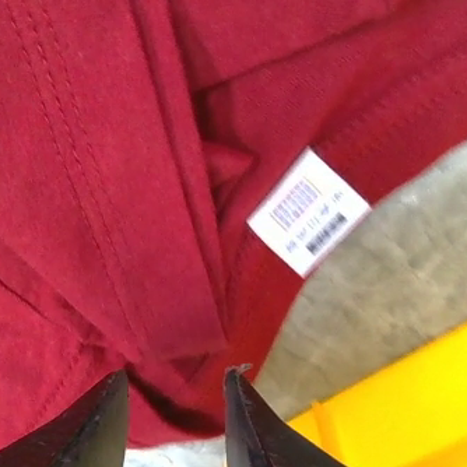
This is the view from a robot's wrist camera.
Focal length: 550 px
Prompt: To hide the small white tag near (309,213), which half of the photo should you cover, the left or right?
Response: right

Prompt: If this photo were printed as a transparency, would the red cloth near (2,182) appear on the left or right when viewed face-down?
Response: right

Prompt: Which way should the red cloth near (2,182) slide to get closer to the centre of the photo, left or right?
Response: right

